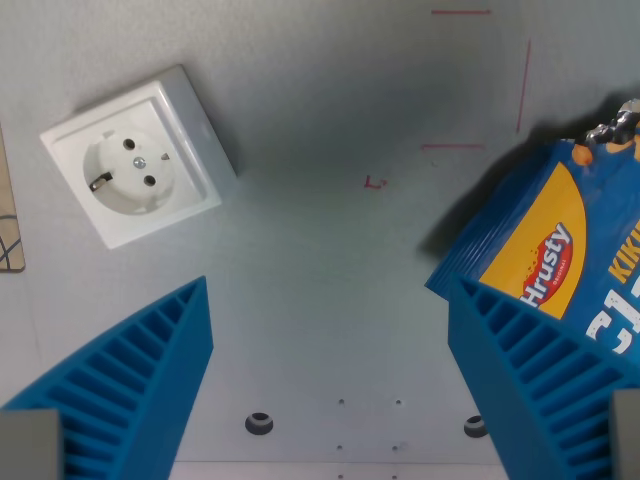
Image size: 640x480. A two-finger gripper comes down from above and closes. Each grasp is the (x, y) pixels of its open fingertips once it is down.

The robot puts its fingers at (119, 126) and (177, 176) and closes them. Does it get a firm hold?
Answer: No

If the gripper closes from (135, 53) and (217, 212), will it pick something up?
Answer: Yes

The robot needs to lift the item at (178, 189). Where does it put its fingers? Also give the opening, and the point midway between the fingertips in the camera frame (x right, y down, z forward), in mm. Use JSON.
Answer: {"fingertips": [[73, 89], [213, 210]], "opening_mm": 89, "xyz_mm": [-90, -48, 310]}

